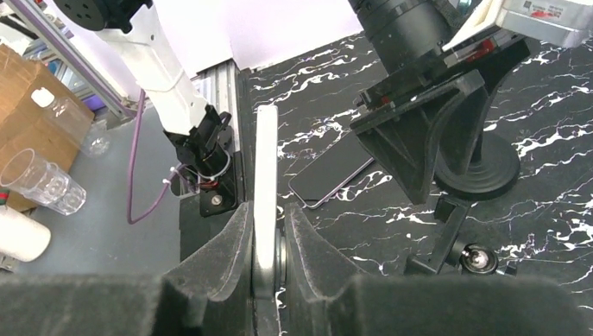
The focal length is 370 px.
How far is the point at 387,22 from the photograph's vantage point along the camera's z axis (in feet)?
0.862

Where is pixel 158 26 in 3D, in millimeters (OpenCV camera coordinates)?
(-171, -175, 448)

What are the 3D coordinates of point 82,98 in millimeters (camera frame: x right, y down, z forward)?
(-568, -186, 950)

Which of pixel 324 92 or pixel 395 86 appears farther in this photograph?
pixel 324 92

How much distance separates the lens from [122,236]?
0.675m

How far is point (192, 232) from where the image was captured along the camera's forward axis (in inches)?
24.60

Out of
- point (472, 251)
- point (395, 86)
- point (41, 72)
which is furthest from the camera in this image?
point (41, 72)

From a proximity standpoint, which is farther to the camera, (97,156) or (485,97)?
(97,156)

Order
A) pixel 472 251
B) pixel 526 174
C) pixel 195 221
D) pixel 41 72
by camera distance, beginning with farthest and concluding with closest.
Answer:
pixel 41 72, pixel 195 221, pixel 526 174, pixel 472 251

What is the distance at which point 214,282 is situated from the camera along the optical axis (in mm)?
73

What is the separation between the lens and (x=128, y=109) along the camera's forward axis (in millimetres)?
896

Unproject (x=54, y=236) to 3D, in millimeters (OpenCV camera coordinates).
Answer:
(-495, 140, 733)

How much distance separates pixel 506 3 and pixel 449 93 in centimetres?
5.7

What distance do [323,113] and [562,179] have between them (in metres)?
0.371

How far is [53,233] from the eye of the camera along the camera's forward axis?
740mm

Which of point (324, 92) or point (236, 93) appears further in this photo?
point (236, 93)

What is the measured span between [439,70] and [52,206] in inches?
30.77

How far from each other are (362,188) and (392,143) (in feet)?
0.959

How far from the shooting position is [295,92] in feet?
2.469

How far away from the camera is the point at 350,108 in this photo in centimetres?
68.0

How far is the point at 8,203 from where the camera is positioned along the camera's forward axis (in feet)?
2.438

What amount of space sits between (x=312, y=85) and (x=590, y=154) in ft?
1.488

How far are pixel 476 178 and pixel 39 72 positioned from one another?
87.6 cm
